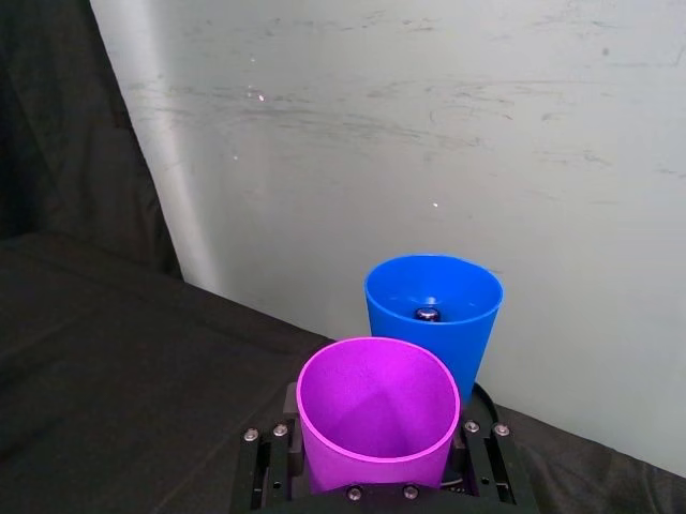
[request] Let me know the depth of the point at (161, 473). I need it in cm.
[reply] 31.1
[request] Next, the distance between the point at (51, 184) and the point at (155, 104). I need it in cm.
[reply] 25.5
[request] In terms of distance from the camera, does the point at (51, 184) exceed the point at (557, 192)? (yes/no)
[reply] Yes
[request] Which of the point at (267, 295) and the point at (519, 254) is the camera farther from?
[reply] point at (267, 295)
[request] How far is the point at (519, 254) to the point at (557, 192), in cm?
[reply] 10.4
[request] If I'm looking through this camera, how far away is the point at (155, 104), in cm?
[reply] 86.0
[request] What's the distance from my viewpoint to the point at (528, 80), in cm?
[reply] 49.5
